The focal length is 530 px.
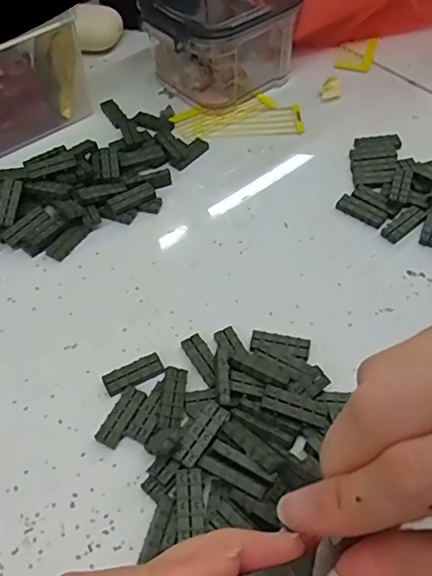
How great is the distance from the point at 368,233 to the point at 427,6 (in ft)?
0.829

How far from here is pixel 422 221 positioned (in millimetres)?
344

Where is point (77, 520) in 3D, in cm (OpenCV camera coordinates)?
(-6.4, 10.7, 24.2)

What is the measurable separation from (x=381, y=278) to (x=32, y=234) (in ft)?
0.723

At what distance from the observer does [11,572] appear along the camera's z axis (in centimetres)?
23.0

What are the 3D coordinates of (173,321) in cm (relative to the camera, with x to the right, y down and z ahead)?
(-2.5, 1.9, 30.7)

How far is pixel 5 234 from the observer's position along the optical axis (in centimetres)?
34.2

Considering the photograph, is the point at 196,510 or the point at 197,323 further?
the point at 197,323

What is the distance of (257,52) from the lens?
0.469 meters

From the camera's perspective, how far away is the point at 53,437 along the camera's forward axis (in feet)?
0.874

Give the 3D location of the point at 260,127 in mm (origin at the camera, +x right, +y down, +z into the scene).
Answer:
(35, -125, 414)

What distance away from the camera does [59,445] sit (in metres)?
0.264

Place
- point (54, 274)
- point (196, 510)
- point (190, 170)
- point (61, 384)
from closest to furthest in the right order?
1. point (196, 510)
2. point (61, 384)
3. point (54, 274)
4. point (190, 170)

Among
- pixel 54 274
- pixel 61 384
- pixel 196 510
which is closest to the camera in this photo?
pixel 196 510

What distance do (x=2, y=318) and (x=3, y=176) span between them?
0.107m

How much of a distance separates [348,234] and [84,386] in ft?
0.621

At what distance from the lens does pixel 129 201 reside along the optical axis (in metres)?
0.352

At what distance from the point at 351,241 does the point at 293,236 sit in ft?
0.120

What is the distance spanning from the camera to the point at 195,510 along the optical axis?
0.228 metres

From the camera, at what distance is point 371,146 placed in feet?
1.275

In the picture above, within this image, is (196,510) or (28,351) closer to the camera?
(196,510)

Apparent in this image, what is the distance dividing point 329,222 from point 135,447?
0.189m
